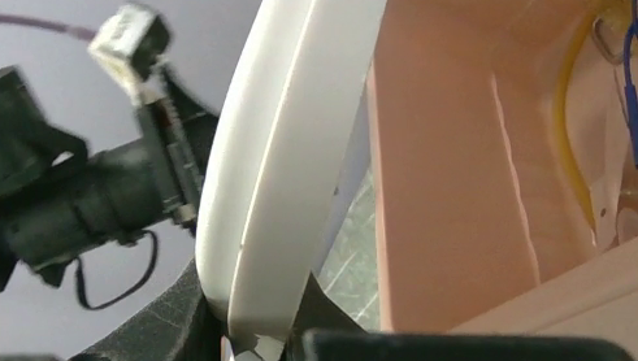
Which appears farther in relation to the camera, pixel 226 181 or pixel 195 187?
pixel 195 187

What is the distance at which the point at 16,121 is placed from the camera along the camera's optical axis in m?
0.319

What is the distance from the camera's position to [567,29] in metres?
0.444

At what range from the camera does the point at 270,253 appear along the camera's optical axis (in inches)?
3.53

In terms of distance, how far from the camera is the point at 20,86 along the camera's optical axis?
32.1 cm

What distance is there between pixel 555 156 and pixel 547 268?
0.323 ft

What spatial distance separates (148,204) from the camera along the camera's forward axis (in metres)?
0.345

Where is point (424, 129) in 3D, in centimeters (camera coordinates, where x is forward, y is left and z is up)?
(37.2, -6.7, 3.3)

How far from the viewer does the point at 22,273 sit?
26.77 inches

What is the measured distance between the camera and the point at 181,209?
0.330m

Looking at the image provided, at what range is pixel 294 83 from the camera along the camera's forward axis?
0.278ft

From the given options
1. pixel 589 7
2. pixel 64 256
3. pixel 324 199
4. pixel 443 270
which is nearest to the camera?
pixel 324 199

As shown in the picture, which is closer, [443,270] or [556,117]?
[443,270]

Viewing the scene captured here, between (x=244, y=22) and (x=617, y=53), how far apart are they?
377 millimetres

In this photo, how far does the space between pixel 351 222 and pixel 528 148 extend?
30.0 centimetres

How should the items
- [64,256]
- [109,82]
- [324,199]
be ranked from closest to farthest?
[324,199], [64,256], [109,82]

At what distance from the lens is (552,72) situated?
44.7cm

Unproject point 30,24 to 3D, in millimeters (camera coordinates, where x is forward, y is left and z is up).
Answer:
(569, 302, 163)

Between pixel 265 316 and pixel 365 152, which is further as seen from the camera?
pixel 365 152

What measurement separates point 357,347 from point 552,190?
0.380 metres

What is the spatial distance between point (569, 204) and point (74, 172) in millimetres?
320

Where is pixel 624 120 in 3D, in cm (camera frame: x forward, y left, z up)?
(37.0, -19.3, 3.8)
